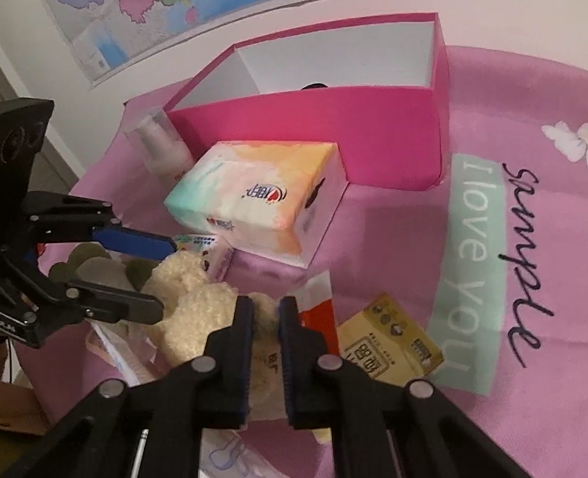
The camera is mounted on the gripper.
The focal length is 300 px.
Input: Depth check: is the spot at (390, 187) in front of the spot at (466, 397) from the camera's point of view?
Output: No.
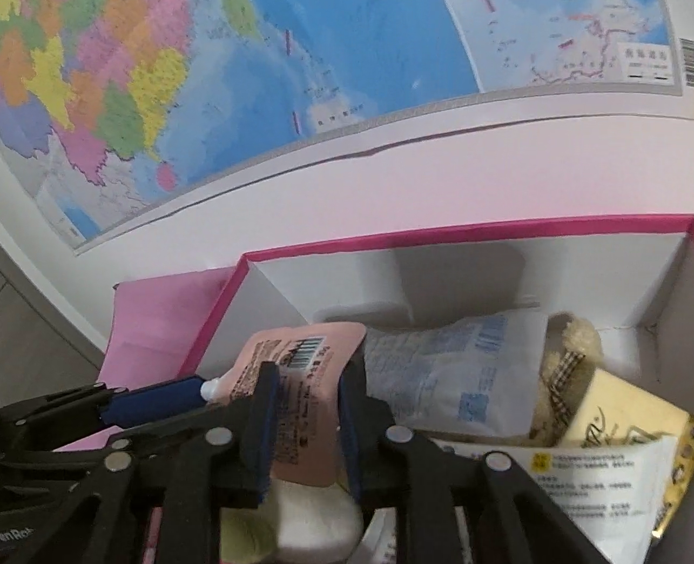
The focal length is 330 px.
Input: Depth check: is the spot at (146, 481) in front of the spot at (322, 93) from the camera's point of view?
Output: Yes.
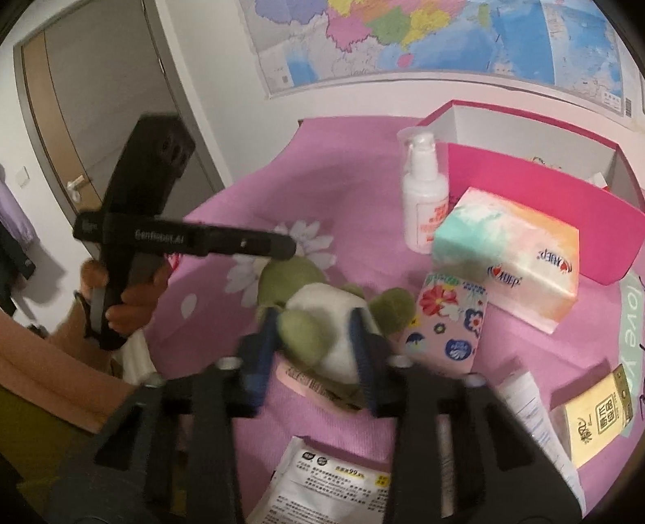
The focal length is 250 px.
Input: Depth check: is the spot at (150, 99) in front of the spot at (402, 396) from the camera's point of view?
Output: No.
